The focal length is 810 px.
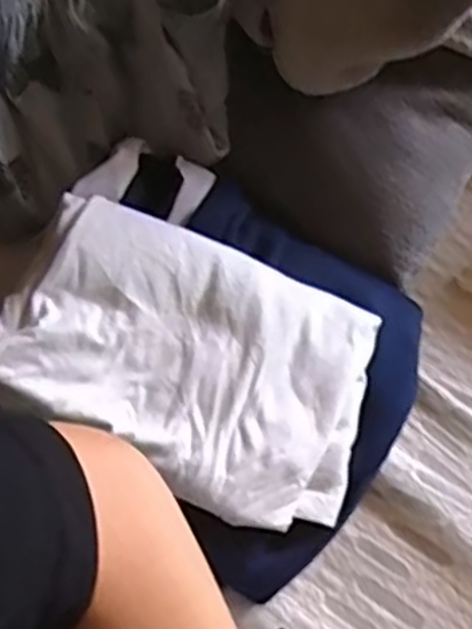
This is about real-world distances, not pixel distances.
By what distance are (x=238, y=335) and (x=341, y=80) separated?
0.680 feet

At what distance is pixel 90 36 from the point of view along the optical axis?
58.4 centimetres

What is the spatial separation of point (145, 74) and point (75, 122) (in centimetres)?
7.4

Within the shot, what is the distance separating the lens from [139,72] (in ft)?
1.911

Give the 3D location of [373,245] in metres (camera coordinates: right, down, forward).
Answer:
(0.103, -0.053, 0.617)

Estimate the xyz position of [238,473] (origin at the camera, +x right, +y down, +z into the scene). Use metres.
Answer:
(0.001, 0.098, 0.501)

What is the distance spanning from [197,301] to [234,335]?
3.3cm

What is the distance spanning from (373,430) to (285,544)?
0.315ft

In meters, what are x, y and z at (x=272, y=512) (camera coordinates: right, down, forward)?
(0.022, 0.122, 0.505)

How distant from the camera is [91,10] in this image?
1.948 ft

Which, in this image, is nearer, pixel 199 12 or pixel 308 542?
pixel 308 542

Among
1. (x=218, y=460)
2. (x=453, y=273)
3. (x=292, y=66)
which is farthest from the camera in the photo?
(x=453, y=273)

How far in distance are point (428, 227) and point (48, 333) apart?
0.302m

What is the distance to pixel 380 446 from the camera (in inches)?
21.71

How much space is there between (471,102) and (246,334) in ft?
0.879

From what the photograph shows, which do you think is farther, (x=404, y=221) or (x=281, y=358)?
(x=404, y=221)

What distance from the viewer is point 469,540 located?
538 mm

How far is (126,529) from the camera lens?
0.258 m

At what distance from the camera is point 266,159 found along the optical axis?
0.624 meters

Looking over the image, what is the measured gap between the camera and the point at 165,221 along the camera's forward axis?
0.554 meters

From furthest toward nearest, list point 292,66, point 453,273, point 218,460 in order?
point 453,273
point 292,66
point 218,460

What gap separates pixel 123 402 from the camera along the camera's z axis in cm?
49.6
